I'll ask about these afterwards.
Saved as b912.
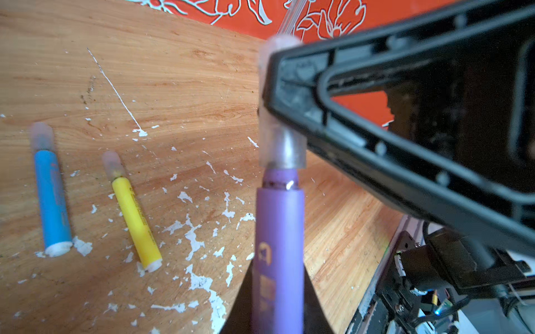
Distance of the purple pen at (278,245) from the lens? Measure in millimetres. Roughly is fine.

51

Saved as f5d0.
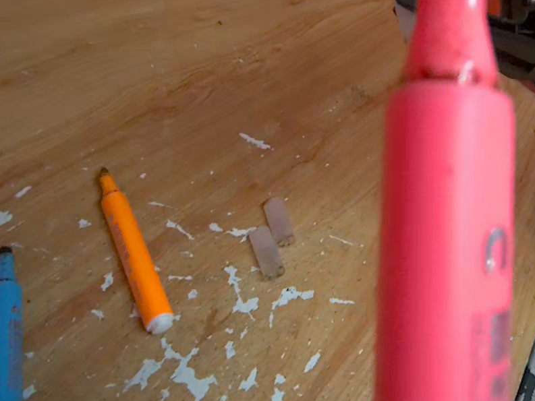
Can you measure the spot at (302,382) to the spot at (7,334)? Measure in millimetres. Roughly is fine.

160

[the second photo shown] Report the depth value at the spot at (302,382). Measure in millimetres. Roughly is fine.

314

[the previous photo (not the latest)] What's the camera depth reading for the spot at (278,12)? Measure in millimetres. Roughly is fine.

704

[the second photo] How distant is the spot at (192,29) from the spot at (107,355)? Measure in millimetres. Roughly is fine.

310

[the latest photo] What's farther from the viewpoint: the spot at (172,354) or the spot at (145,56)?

spot at (145,56)

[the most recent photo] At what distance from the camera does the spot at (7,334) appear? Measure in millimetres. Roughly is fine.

305

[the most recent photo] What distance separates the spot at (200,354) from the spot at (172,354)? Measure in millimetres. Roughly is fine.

16

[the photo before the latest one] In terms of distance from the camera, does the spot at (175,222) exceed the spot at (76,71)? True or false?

false

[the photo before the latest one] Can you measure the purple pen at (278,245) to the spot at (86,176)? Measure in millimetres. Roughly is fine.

251

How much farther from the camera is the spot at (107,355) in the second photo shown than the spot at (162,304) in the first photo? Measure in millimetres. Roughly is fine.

142

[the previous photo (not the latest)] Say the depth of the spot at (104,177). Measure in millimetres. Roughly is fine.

208

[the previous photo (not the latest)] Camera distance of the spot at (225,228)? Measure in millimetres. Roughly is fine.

241

